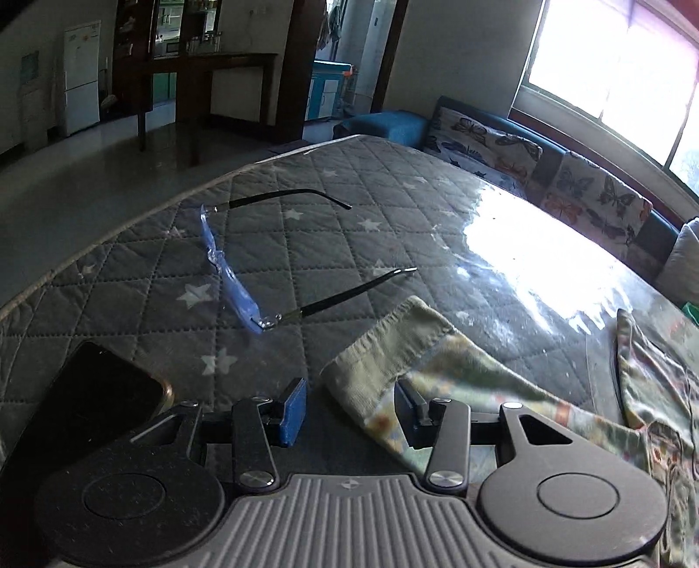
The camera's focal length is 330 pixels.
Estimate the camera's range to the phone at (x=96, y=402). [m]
I'd say 0.130 meters.
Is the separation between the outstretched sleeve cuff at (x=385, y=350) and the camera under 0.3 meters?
Yes
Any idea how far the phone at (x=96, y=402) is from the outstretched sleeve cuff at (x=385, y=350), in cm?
17.4 centimeters or so.
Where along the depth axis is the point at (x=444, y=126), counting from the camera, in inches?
Maybe 61.1 inches.
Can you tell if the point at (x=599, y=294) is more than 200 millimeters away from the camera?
Yes
